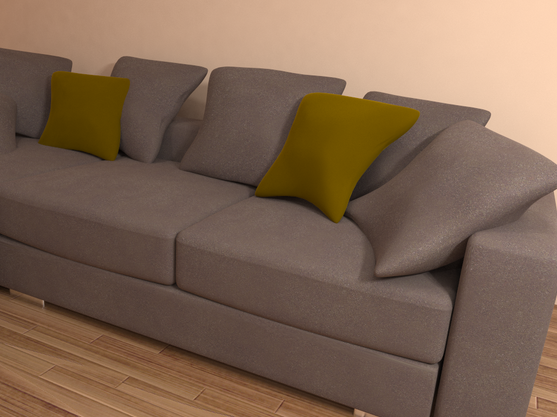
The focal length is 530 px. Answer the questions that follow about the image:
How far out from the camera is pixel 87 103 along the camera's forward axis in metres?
2.99

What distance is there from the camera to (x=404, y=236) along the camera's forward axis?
166cm

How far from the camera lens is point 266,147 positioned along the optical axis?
2528mm

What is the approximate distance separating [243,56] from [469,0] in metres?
1.33

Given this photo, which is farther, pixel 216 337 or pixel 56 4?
pixel 56 4

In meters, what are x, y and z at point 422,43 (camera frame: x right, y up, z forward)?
(0.77, 0.88, 2.81)

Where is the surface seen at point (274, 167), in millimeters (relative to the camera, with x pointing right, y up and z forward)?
(-18, 185, 2399)

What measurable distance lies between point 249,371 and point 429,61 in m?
1.87

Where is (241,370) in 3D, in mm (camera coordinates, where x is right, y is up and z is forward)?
(-146, -645, 2101)

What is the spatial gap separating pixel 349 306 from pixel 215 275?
0.51 m

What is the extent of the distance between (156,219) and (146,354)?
0.56m

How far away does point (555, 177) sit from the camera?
153 centimetres

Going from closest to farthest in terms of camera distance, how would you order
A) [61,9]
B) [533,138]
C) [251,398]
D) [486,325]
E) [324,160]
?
[486,325]
[251,398]
[324,160]
[533,138]
[61,9]

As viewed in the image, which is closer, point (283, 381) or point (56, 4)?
point (283, 381)

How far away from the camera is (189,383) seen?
6.56ft

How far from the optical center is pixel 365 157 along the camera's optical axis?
2.13 metres

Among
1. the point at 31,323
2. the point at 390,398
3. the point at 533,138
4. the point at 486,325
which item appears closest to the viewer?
the point at 486,325

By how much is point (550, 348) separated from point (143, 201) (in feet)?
6.40

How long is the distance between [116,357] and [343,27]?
209cm

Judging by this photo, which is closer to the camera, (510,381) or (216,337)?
(510,381)

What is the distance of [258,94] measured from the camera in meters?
2.61

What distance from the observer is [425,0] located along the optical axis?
2.75 m

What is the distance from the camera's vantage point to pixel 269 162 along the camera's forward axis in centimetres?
252
